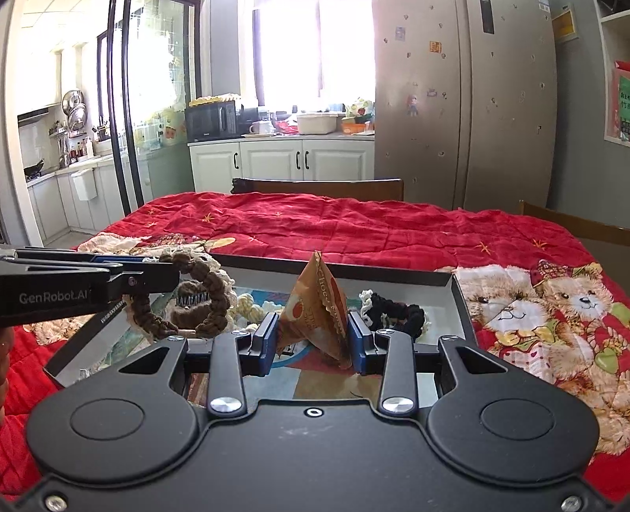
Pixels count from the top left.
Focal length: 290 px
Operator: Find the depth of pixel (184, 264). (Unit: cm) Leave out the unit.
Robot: 18.0
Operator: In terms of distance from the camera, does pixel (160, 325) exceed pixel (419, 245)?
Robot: No.
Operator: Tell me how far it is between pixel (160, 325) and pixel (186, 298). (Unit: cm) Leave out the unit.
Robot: 9.2
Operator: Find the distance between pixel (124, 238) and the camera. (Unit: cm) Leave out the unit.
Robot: 47.0
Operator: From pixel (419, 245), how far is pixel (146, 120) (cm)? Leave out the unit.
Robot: 207.0
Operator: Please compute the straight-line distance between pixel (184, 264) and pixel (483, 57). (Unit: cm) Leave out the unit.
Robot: 141.6
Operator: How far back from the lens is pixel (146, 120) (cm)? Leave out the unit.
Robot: 169.7
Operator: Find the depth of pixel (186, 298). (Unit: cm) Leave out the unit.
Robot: 24.9
